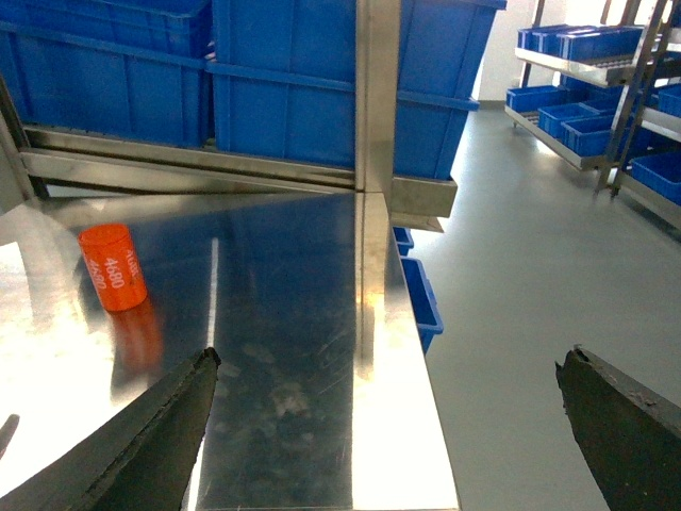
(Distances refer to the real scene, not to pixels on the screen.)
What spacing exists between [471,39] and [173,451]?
780 millimetres

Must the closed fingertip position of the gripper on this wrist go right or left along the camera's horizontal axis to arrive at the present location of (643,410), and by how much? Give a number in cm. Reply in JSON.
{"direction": "right", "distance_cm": 4.3}

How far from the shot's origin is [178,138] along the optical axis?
2.755 feet

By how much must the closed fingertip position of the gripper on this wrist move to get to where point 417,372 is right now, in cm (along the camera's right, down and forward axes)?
(5.3, 7.3, 27.8)

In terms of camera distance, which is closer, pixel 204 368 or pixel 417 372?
pixel 204 368

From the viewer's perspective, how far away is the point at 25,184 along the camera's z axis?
734 mm

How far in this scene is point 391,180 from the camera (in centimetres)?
74.2

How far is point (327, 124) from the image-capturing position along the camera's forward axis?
0.776 m

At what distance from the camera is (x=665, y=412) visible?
0.242 feet

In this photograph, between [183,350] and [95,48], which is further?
[95,48]

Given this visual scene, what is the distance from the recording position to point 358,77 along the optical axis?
25.95 inches

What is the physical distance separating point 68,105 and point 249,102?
361mm

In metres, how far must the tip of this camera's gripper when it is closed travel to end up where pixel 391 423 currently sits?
0.253

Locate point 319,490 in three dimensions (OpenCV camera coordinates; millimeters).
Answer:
(-18, 152, 284)

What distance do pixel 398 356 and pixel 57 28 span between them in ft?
2.686

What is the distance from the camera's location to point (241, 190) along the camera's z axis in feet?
2.500

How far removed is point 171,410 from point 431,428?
281mm

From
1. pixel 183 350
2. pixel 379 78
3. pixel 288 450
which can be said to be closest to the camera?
pixel 288 450

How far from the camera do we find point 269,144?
31.40 inches

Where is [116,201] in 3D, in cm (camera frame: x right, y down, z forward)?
(-38.8, -10.4, 71.4)

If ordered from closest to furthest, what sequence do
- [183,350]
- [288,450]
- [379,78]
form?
[288,450]
[183,350]
[379,78]

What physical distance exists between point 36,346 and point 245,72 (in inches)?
20.81

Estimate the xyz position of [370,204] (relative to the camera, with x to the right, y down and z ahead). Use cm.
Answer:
(3.9, -9.8, 70.9)

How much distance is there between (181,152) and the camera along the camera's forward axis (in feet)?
2.501

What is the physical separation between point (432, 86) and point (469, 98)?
69 mm

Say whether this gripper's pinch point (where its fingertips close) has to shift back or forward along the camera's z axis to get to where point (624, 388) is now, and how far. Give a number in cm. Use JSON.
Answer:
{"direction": "back", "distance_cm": 2.1}

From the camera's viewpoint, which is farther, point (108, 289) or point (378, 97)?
point (378, 97)
